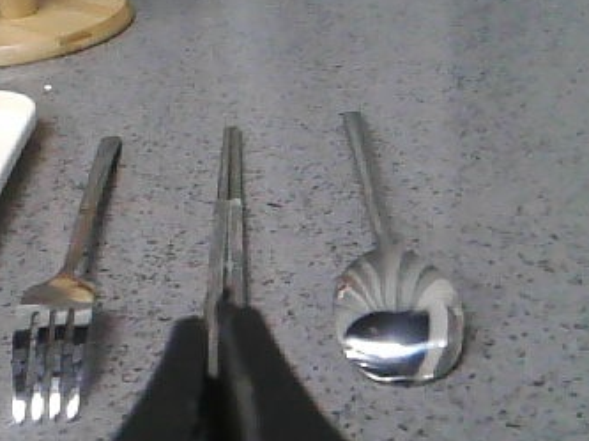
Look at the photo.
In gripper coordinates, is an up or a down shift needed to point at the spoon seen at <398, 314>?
down

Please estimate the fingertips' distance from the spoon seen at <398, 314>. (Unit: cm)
14.7

